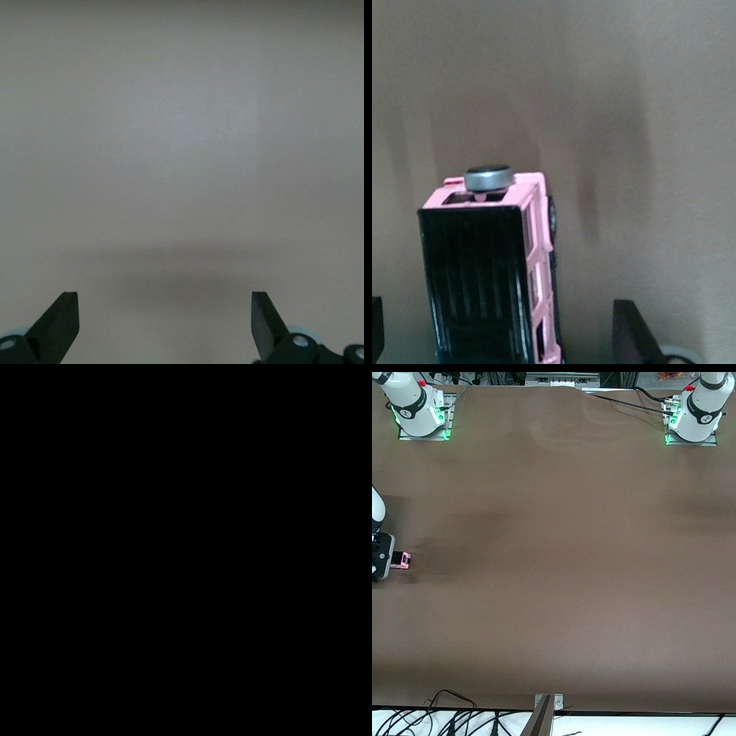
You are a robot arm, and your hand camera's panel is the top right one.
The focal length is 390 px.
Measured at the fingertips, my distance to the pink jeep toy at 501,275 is 0.9 inches.
